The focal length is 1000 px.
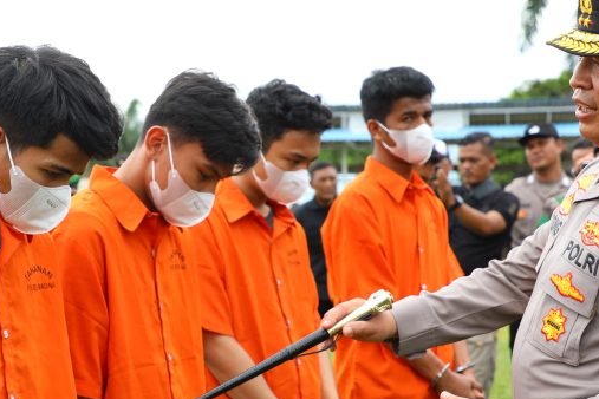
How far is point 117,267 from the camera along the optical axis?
104 inches

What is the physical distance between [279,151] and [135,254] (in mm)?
1049

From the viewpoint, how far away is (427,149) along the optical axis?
410 centimetres

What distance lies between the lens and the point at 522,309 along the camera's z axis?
2877 millimetres

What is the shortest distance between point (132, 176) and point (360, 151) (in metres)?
41.1

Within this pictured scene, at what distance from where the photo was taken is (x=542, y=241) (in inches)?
111

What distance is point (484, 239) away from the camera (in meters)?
7.29

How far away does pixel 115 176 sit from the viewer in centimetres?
287

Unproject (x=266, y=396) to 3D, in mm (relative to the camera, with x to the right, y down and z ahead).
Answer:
(-107, 641, 3236)

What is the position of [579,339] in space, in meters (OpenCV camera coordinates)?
(0.63, 0.32, 2.29)

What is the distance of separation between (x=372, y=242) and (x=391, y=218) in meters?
0.14

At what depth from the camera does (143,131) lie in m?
2.93

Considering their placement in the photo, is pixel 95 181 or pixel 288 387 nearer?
pixel 95 181

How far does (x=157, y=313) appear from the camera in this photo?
8.92 feet

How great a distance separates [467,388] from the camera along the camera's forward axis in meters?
3.84

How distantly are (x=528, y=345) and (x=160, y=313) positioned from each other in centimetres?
98

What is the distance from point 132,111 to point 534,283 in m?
37.4

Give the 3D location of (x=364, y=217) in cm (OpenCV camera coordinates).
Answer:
(25, 7, 394)

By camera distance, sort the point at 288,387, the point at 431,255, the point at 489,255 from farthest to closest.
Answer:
the point at 489,255, the point at 431,255, the point at 288,387

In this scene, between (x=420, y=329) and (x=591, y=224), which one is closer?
(x=591, y=224)

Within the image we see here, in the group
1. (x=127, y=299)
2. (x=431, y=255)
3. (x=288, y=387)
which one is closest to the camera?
(x=127, y=299)

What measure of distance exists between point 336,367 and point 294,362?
693 millimetres

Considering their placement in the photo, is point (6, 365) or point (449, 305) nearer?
point (6, 365)
